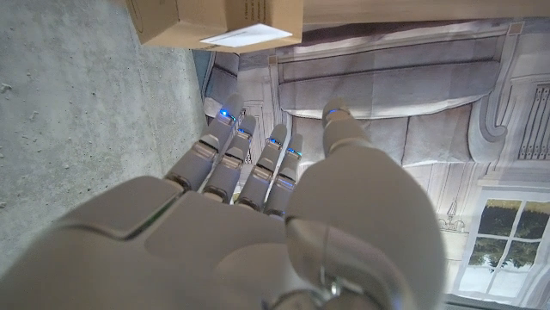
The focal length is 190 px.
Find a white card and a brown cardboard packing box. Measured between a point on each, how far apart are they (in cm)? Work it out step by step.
White card: at (245, 35), depth ≈ 18.8 cm
Brown cardboard packing box: at (216, 21), depth ≈ 16.7 cm
Offset in the image plane ≈ 2.3 cm
Depth offset = 18.8 - 16.7 = 2.1 cm
Straight-line distance = sqrt(offset in the image plane^2 + depth offset^2) = sqrt(2.3^2 + 2.1^2) = 3.1 cm
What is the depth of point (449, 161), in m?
0.582
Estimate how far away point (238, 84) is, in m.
0.609
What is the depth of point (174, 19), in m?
0.154
